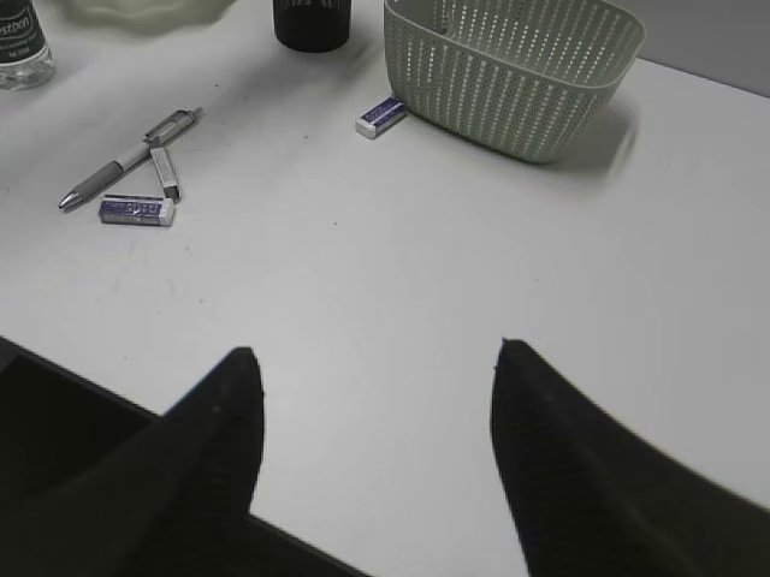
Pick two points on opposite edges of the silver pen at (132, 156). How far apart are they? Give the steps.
Actual span ≈ 14.3 cm
Endpoints: (62, 208), (198, 108)
Span in the image = sqrt((198 - 62)^2 + (208 - 108)^2) = 169 px
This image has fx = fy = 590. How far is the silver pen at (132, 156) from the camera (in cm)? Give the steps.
Distance from the camera = focal length * actual span / span in the image = 590 * 14.3 / 169 = 49.9 cm
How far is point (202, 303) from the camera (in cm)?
39.7
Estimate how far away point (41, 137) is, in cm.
48.1
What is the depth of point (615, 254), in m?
0.457
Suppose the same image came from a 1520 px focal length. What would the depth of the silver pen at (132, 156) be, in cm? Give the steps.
Distance from the camera = focal length * actual span / span in the image = 1520 * 14.3 / 169 = 128.6 cm
